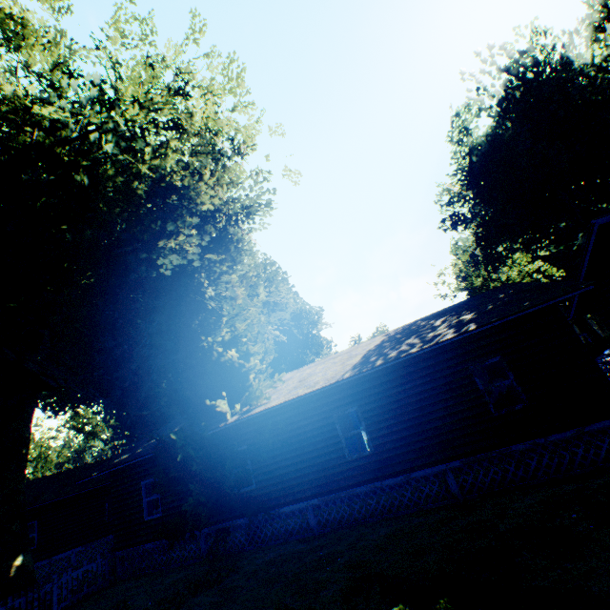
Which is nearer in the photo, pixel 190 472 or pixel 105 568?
pixel 190 472

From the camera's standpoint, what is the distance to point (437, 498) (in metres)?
10.3

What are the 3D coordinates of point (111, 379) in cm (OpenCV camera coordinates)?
(-813, 315, 1285)

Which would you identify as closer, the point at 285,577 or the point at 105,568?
the point at 285,577

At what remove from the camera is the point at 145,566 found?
13.2 m

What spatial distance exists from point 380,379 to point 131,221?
32.5ft

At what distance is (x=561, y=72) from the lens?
56.8 ft

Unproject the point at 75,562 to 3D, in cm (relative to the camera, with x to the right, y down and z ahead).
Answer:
(-1561, 1755, 2077)

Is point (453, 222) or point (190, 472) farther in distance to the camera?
point (453, 222)

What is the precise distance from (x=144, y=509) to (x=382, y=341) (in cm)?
1320

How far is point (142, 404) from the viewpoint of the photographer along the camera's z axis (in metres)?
16.3

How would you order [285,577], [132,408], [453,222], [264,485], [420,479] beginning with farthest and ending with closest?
[453,222] > [132,408] > [264,485] > [420,479] > [285,577]

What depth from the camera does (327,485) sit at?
35.7ft

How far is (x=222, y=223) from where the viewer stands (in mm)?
17031

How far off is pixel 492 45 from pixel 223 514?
33045mm

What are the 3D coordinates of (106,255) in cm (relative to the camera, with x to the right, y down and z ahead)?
(-717, -177, 1100)

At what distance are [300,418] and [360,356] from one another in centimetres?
347

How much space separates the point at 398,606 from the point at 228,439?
9053 mm

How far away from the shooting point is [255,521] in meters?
11.7

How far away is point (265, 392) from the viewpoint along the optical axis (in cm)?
1488

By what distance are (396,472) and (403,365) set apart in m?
3.51

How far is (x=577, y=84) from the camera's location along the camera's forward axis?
15.9m

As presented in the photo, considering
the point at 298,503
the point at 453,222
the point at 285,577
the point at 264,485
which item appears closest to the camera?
the point at 285,577
